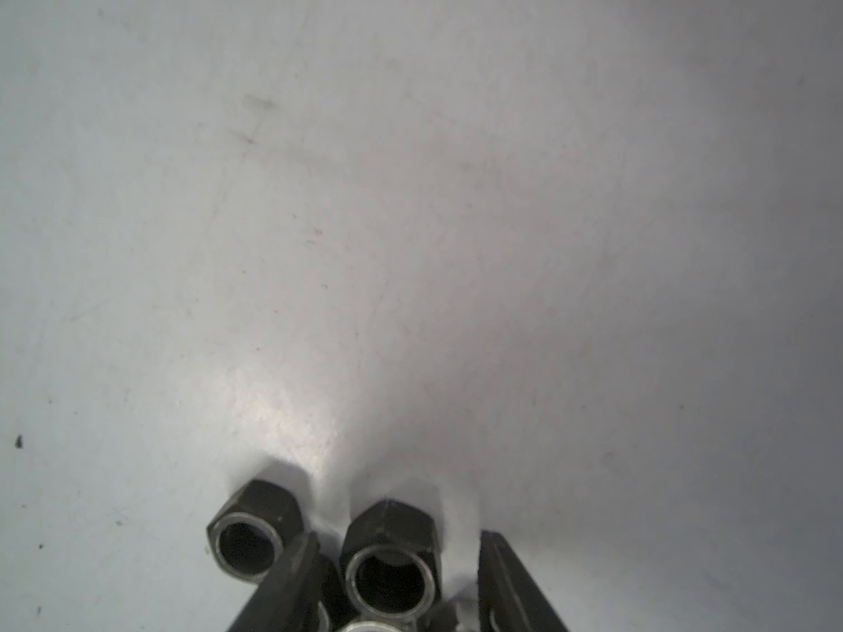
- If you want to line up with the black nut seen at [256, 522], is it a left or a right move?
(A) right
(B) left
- B
